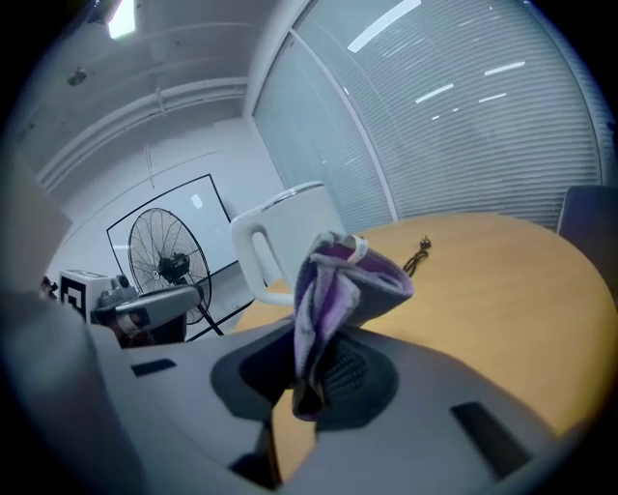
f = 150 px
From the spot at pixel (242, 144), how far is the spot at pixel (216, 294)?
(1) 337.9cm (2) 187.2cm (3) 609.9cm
2
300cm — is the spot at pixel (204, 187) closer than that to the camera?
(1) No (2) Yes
2
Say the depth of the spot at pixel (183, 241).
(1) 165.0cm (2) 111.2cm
2
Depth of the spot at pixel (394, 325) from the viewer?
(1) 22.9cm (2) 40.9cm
1
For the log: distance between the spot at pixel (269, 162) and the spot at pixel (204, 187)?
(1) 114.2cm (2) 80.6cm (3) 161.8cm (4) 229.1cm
2
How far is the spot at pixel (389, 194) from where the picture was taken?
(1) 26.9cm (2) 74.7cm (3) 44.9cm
2
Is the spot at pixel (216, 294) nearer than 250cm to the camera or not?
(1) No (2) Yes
2
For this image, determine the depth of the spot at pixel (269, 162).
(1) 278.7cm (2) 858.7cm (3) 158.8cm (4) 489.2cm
3
